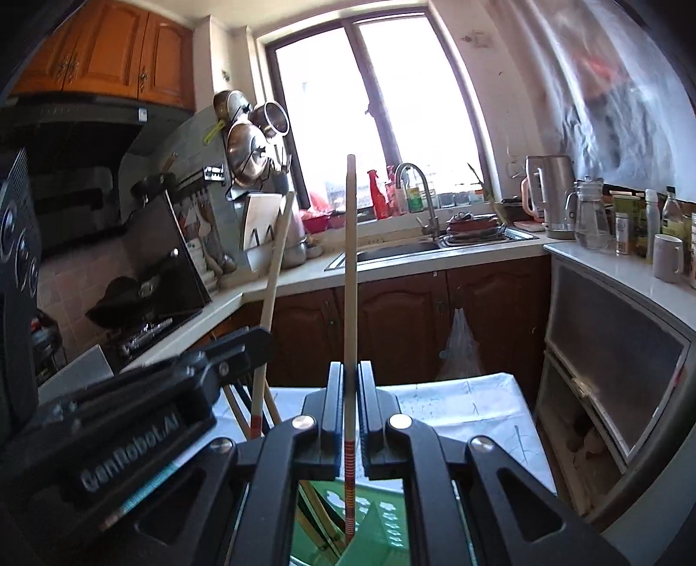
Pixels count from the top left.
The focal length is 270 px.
Pixel (318, 438) appears at a camera distance of 7 centimeters.
Pixel (330, 284) has a depth from the camera of 86 centimeters.
Ranking pixel (405, 360) and pixel (320, 429) by depth, the farther comes out as pixel (405, 360).
Seen from the camera, of pixel (339, 495) and pixel (214, 241) the further one is pixel (214, 241).
Along the camera's viewing axis, pixel (388, 96) is 119 centimeters out.
